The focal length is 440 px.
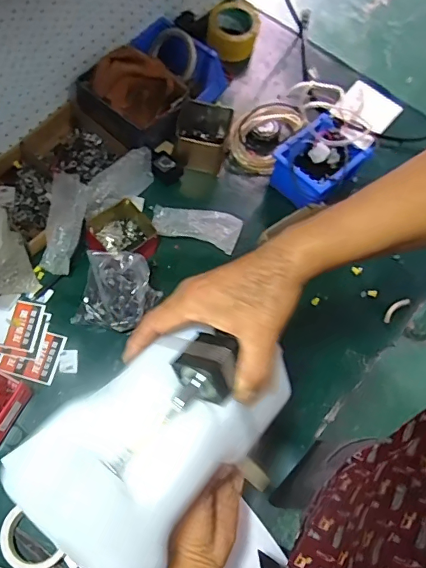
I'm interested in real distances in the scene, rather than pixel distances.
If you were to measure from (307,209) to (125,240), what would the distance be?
12.87 inches

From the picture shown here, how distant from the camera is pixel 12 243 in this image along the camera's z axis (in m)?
0.731

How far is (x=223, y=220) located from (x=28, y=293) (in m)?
0.384

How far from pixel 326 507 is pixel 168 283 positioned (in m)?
0.474

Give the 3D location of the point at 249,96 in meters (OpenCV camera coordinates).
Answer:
(0.065, -0.395, 1.083)

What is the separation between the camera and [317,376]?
772 mm

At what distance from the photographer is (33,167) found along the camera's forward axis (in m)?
0.841

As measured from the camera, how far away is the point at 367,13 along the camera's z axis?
7.627 ft

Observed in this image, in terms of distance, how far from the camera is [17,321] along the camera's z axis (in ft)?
2.352

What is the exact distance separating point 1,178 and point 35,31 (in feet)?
0.802

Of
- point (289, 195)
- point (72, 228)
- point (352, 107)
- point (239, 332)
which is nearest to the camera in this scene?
point (239, 332)

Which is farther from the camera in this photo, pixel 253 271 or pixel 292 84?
pixel 292 84

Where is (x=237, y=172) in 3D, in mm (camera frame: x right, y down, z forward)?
(38, -208, 946)

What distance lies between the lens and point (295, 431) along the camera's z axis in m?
0.715

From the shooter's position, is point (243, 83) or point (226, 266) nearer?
point (226, 266)

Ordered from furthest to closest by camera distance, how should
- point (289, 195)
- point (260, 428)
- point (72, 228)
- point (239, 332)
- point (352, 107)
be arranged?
point (352, 107)
point (289, 195)
point (72, 228)
point (260, 428)
point (239, 332)

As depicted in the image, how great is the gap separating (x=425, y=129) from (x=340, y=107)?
184mm

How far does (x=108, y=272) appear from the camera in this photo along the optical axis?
718 millimetres

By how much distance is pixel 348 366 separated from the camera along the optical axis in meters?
0.788

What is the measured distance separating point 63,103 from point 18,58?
144 millimetres

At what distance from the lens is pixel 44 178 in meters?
0.836

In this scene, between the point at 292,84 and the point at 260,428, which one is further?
the point at 292,84

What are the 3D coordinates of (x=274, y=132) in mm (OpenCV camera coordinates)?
(110, -289, 985)
